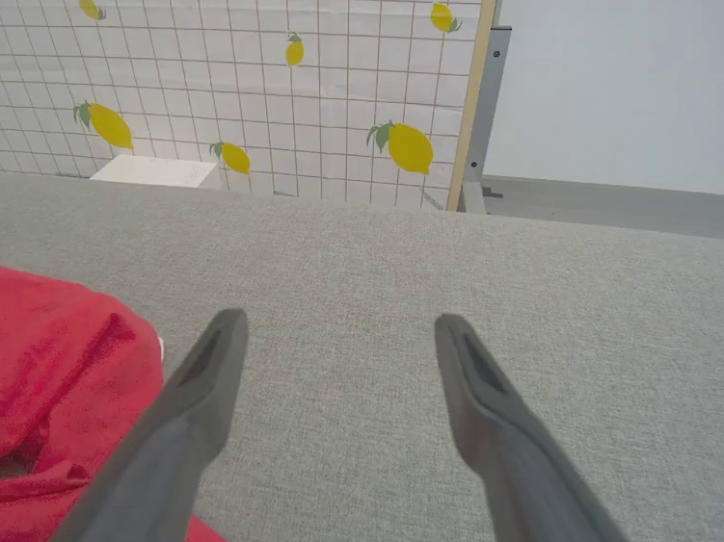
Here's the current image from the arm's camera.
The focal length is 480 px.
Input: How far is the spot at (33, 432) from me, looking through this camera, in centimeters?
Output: 16.9 centimeters.
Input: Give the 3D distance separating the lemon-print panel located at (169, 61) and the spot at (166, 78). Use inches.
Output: 1.3 inches.
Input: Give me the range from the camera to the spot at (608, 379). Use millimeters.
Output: 249 millimeters.
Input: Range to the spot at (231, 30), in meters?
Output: 0.780 meters.
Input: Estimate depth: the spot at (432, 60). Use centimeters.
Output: 77.4 centimeters.
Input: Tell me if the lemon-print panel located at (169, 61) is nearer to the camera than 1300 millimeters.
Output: Yes.
